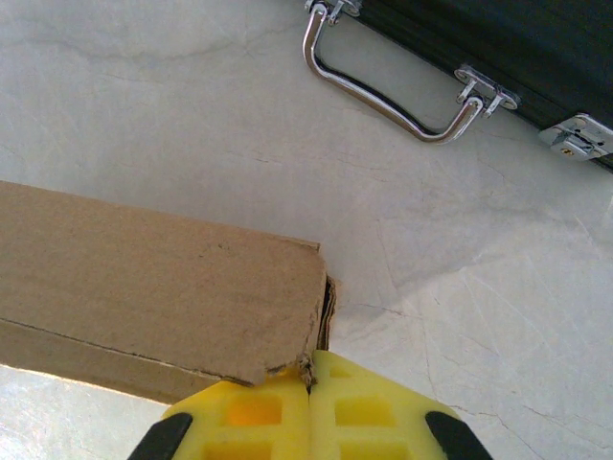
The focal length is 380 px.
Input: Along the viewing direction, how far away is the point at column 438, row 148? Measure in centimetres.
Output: 22.1 centimetres
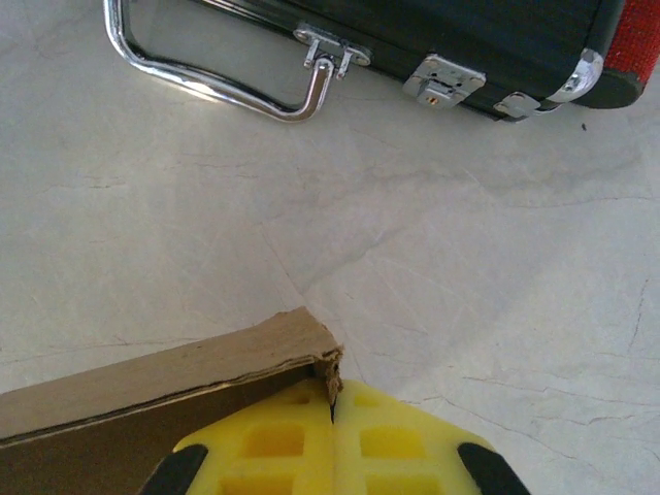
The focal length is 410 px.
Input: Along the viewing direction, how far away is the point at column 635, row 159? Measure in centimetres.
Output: 22.3 centimetres
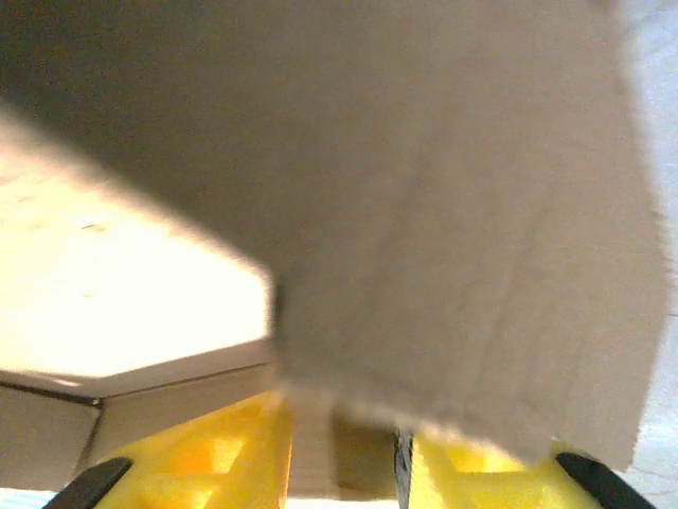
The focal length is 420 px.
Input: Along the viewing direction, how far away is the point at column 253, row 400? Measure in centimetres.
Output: 8.6 centimetres
